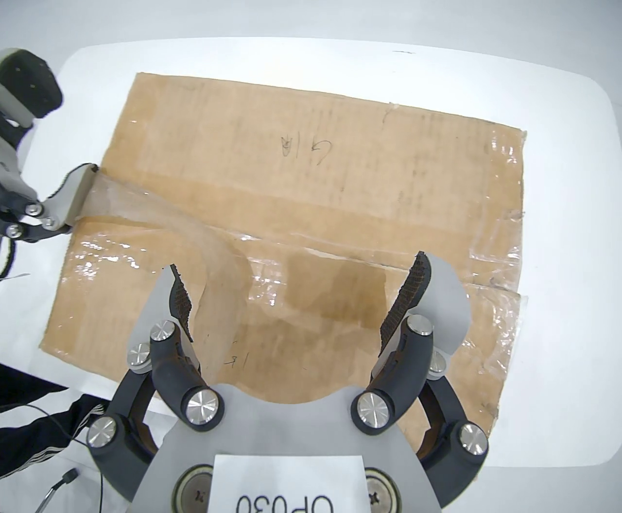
[request] Is the point at (77, 122) at less than 20 cm from the camera? Answer yes or no.
[reply] no
[request] closer one? the point at (521, 408) / the point at (68, 136)
[reply] the point at (521, 408)
[request] which of the point at (532, 281) and the point at (50, 135) does the camera see from farther away
[reply] the point at (50, 135)
[request] What depth does the camera see the point at (407, 99) at in centimetres? Roughly is fine.
[reply] 33 cm
[request] Please report the distance between the lens and the point at (536, 270). Answer in centimetres. Roughly is fine.
[reply] 29 cm
